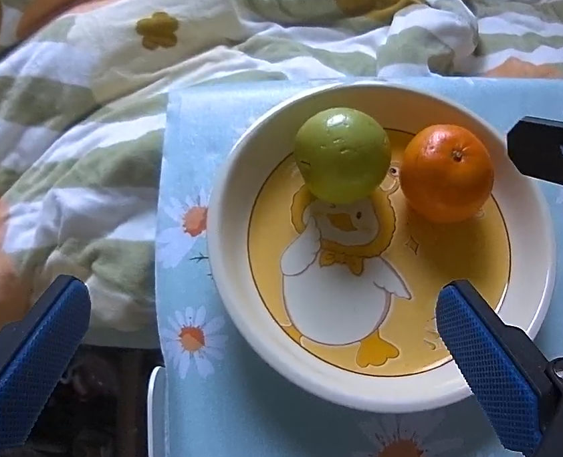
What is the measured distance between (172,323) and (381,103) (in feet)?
0.62

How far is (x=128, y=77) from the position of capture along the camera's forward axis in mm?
542

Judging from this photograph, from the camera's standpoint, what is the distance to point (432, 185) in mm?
212

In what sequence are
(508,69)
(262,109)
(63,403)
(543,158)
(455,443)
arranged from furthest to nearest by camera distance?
(63,403)
(508,69)
(262,109)
(455,443)
(543,158)

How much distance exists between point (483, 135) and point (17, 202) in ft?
1.72

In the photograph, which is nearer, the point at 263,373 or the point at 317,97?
the point at 263,373

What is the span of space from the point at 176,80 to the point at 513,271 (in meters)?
0.50

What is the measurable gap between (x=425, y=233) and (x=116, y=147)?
1.184 feet

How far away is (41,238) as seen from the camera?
1.401 ft

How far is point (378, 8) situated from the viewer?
600 millimetres

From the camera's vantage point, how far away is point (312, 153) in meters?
0.21

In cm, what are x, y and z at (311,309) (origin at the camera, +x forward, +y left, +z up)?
(21.9, -1.6, -4.4)

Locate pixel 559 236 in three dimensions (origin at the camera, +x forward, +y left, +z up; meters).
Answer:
(0.245, -0.196, -0.014)

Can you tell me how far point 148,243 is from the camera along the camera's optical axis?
414 mm

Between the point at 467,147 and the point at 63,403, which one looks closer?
the point at 467,147

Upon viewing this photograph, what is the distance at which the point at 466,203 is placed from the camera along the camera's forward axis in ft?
0.70

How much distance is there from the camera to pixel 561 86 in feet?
1.03

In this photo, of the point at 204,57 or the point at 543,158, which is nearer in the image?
the point at 543,158

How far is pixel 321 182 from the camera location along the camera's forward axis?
21.8cm

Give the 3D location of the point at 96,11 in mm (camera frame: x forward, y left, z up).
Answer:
(543, 297, 339)

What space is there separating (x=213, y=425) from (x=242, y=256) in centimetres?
9.3

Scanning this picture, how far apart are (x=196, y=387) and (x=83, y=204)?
30.1cm

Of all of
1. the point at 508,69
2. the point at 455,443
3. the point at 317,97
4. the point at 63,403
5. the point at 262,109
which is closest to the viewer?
the point at 455,443
